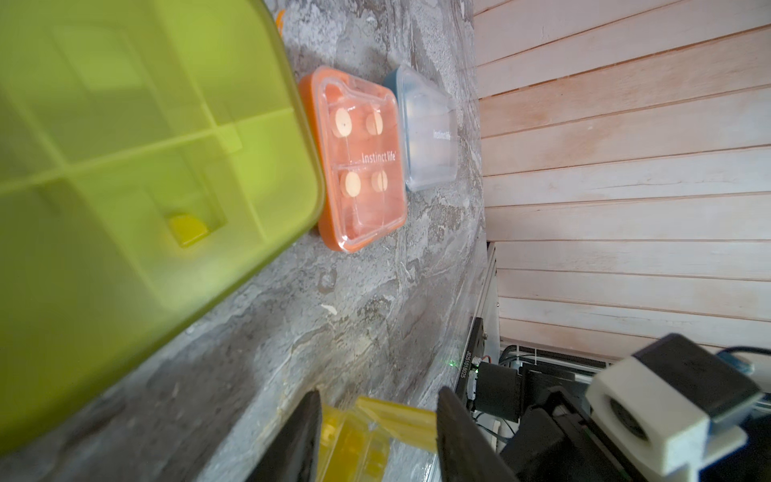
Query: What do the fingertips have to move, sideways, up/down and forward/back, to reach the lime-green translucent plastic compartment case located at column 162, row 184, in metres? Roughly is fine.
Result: 0.04 left, then 0.07 up, then 0.01 back
